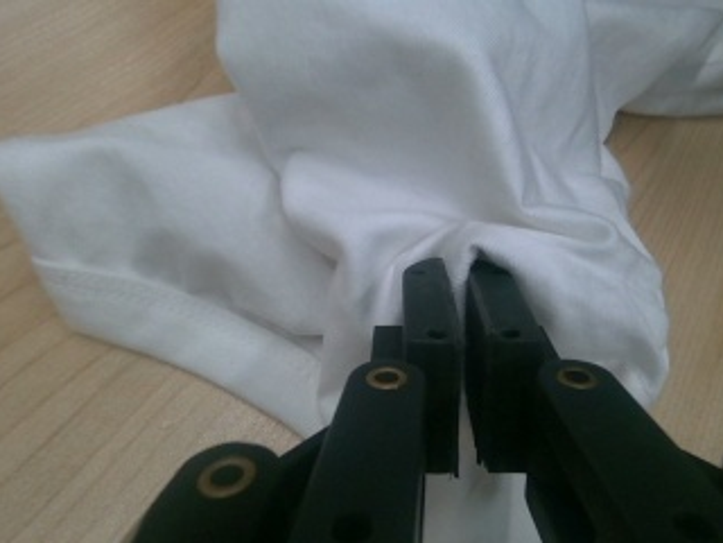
**Depth comparison between the tight pucker seen at x=455, y=240 and the point at x=529, y=333: which is farther?**
The tight pucker seen at x=455, y=240 is farther.

**Report the depth value at the point at x=202, y=23. (in meters) Roughly is fine.**
About 0.18 m from the camera.

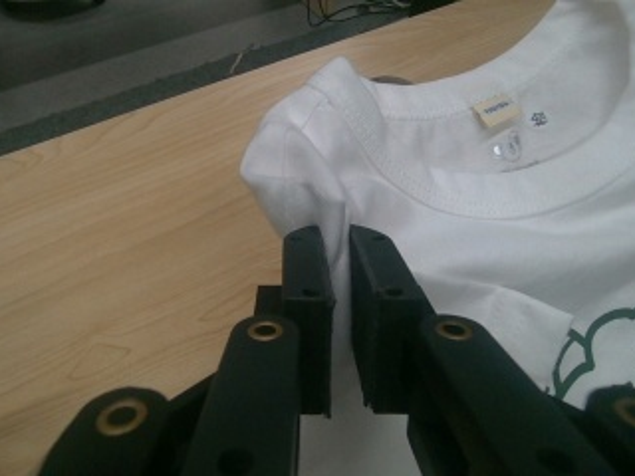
**Depth comparison between the point at x=512, y=316 and the point at x=249, y=203: which is farther?**
The point at x=249, y=203 is farther.

**Report the depth value at the point at x=201, y=298. (in meters) Roughly is fine.**
About 0.23 m from the camera.

